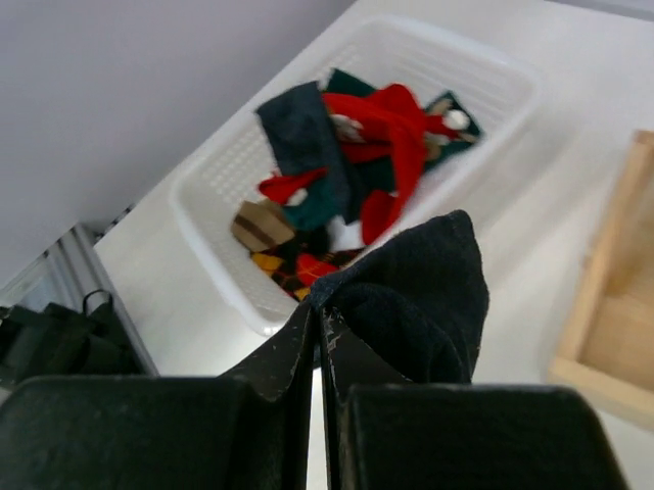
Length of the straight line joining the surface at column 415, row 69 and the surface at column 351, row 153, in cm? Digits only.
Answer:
13.3
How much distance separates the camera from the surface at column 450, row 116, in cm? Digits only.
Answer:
41.6
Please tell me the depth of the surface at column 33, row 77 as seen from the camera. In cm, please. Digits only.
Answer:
53.7
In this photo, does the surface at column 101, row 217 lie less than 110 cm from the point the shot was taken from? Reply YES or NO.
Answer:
YES.
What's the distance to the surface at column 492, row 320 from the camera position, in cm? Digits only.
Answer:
37.1
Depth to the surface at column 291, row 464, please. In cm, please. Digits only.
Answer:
6.1
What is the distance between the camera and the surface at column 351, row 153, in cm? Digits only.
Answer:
44.4
